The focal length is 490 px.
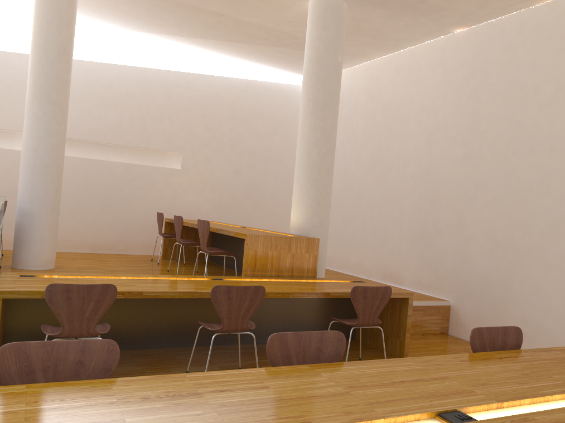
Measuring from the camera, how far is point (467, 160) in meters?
5.50

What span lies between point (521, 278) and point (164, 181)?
5212mm

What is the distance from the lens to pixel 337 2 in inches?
207

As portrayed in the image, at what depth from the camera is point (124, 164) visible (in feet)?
24.5

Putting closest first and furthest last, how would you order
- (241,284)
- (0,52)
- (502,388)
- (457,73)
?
1. (502,388)
2. (241,284)
3. (457,73)
4. (0,52)

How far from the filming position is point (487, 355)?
7.73 feet

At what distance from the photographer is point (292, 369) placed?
6.20ft

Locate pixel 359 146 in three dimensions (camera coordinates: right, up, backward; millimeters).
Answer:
(1149, 966, -7384)

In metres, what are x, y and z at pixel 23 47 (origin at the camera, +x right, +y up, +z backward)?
(-3.62, 2.29, -6.91)

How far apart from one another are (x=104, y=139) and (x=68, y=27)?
218cm

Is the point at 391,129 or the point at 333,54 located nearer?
the point at 333,54

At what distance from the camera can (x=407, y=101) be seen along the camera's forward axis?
6480 mm

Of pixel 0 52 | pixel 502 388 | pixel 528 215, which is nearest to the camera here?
pixel 502 388

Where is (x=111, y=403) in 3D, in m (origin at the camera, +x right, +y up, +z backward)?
(-0.50, -0.56, -1.43)

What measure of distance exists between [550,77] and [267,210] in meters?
4.93

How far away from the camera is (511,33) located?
5.12m

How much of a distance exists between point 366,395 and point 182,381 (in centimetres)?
62

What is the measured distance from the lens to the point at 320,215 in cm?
527

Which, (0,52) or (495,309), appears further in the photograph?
(0,52)

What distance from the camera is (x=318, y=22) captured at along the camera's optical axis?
5.27 m

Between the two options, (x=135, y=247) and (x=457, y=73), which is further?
(x=135, y=247)

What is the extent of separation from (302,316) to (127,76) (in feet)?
15.8

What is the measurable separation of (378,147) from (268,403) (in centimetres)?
581
